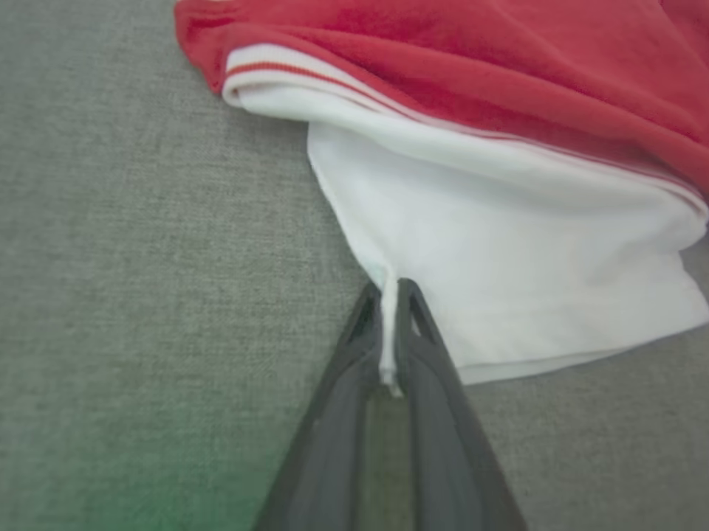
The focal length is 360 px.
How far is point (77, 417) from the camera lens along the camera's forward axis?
7.6 cm

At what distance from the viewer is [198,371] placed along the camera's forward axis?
8.3cm

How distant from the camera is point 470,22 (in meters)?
0.122

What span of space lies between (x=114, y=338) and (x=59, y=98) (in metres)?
0.077

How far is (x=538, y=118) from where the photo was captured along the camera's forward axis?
120 mm

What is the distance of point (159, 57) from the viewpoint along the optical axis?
12.2 centimetres

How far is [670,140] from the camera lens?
0.113 m

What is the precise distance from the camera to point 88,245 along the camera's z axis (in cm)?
9.1

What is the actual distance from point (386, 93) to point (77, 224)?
9.3cm

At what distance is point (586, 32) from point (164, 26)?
0.171 metres

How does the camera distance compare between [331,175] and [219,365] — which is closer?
[219,365]

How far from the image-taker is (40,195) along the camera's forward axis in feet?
0.312

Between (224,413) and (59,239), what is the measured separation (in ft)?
0.195

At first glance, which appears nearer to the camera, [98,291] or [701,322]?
[98,291]

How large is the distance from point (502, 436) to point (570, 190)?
7.8cm

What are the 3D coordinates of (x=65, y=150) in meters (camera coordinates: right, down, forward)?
(-0.078, -0.031, 0.101)

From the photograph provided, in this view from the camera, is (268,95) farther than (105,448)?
Yes

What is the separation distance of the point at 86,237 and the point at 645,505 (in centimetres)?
16.6

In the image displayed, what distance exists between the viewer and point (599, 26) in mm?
150

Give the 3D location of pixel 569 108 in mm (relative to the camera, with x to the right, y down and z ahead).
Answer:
(71, -52, 113)

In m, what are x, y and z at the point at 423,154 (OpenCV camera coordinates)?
(0.021, -0.033, 0.106)
